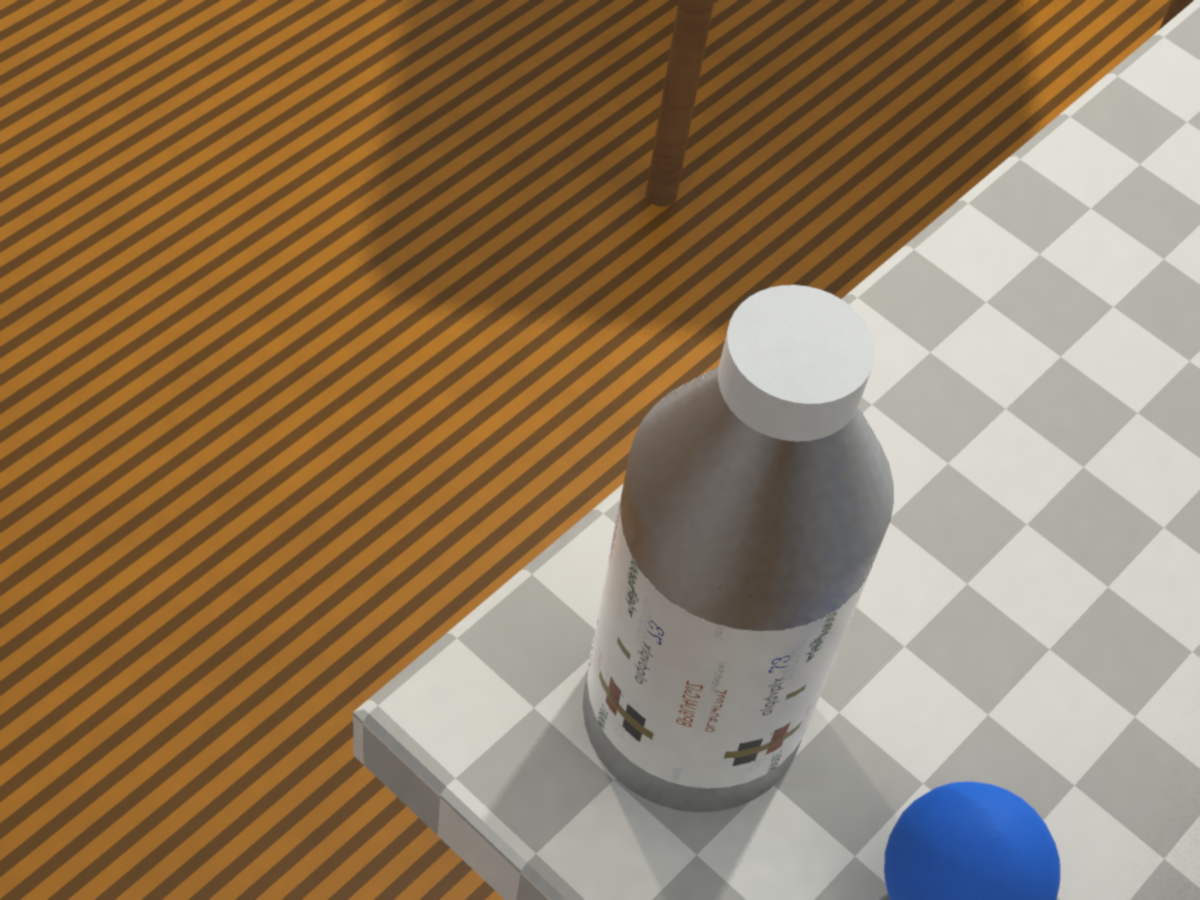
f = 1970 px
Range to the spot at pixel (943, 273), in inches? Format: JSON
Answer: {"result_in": 24.6}
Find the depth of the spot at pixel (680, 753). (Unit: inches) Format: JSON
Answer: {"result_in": 19.1}
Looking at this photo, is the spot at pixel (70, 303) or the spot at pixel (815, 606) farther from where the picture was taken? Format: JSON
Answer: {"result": "spot at pixel (70, 303)"}
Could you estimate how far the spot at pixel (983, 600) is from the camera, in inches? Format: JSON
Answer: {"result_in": 21.9}
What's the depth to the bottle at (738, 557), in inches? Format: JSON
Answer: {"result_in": 16.4}
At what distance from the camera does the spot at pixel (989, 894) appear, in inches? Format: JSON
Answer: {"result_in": 18.3}
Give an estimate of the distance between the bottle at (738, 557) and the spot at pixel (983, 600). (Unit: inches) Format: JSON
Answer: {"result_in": 6.4}
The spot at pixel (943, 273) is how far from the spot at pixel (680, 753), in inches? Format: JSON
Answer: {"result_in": 8.3}
